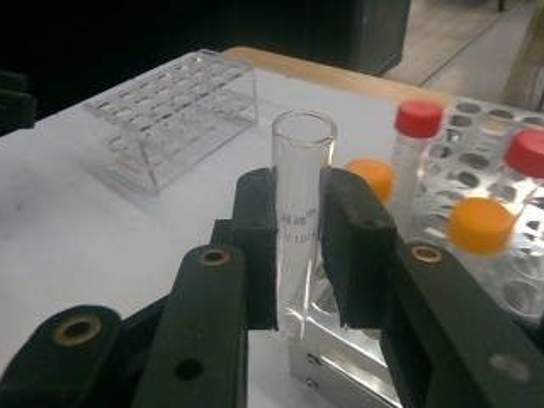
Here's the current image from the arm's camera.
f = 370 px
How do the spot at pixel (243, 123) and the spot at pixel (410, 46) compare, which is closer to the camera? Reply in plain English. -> It looks like the spot at pixel (243, 123) is nearer.
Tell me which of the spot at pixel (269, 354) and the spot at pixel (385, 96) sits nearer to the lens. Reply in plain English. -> It's the spot at pixel (269, 354).
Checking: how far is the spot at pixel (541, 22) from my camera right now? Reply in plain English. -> The spot at pixel (541, 22) sits about 122.7 cm away.
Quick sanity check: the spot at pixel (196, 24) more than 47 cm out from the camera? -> Yes.
